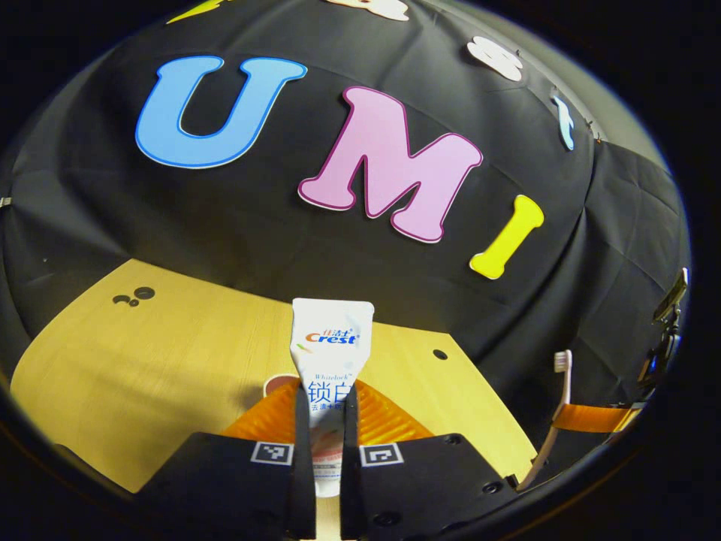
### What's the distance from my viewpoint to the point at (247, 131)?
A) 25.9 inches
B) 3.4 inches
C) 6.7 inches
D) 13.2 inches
D) 13.2 inches

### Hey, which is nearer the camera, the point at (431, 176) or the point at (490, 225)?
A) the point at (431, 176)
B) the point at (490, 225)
A) the point at (431, 176)

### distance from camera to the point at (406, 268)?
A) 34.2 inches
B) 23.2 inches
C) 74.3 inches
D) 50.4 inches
B) 23.2 inches

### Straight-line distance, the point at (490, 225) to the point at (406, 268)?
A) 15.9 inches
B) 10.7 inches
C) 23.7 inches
B) 10.7 inches

